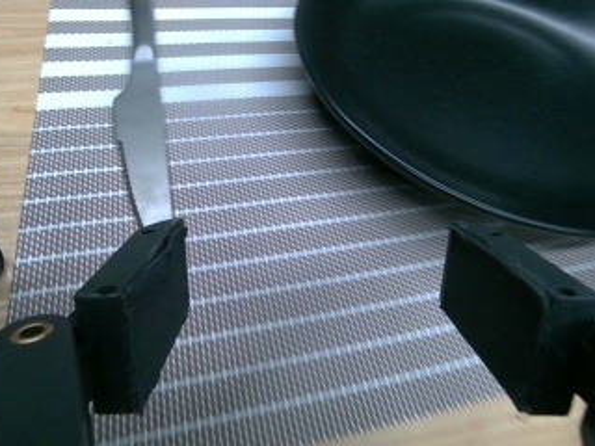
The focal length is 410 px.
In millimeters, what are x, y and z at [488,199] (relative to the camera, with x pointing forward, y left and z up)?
(154, -71, 9)

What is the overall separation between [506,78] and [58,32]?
239 mm

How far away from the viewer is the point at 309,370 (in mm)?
132

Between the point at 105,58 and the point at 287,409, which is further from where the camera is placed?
the point at 105,58

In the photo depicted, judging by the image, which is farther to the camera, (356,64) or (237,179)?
(356,64)

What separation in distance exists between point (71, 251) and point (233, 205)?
0.202 feet

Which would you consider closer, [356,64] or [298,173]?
[298,173]

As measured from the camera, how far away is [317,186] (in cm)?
17.4

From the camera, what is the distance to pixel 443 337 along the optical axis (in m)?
0.147

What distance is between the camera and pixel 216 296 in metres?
0.140

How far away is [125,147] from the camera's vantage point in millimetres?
167

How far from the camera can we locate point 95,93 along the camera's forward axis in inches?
7.19

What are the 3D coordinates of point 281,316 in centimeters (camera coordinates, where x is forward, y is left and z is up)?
(14.1, 0.6, -3.3)

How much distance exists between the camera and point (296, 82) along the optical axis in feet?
0.682

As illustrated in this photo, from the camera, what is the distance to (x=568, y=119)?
213 mm

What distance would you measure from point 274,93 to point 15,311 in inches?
5.65

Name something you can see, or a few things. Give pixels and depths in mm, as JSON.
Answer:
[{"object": "striped placemat", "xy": [274, 279], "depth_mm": 147}, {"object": "table knife", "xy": [142, 140], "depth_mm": 171}]

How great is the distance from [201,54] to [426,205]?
0.137 meters
